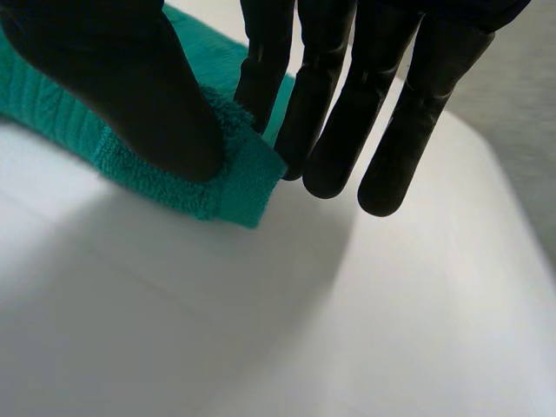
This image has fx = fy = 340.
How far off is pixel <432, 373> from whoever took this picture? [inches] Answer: 7.7in
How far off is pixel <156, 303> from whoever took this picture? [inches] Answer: 5.7in
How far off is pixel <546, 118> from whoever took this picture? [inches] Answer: 20.4in
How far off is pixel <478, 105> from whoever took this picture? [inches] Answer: 21.2in
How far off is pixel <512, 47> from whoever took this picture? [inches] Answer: 19.1in
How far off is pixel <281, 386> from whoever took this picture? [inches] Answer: 5.9in
